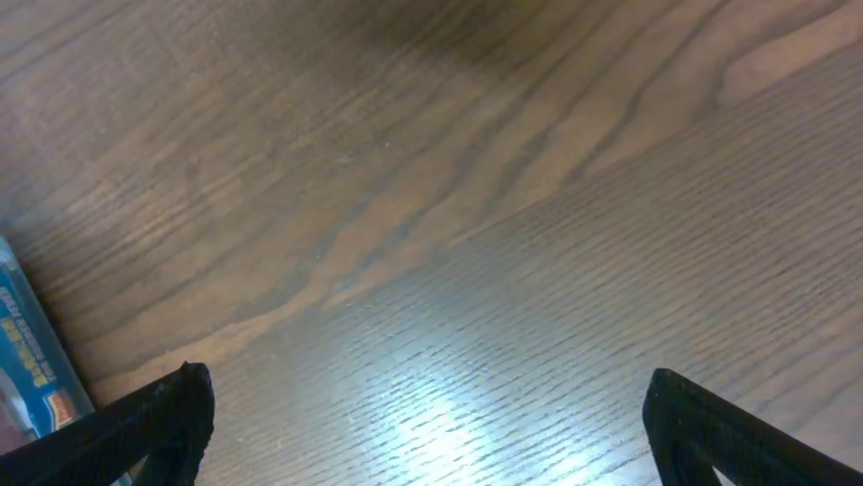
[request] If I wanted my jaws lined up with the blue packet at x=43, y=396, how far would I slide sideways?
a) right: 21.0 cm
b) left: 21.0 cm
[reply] b
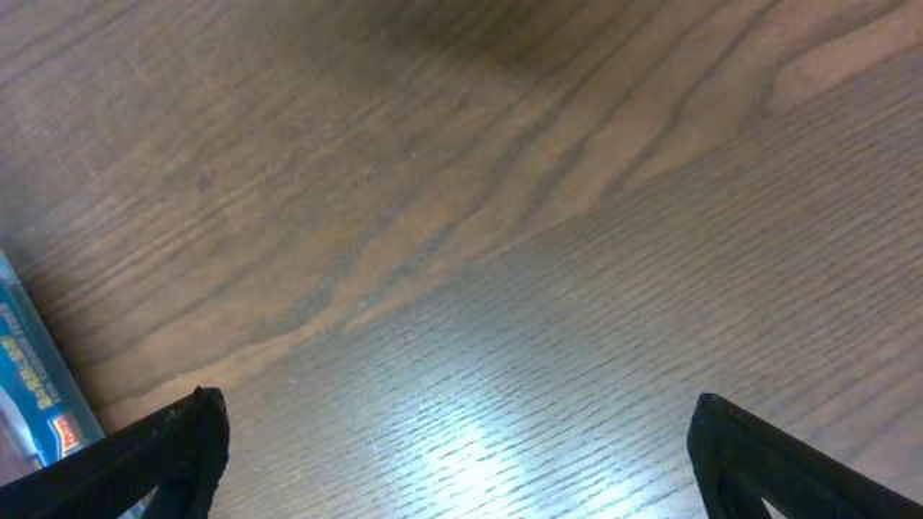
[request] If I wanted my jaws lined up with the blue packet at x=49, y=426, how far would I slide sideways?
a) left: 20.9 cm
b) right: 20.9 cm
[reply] a
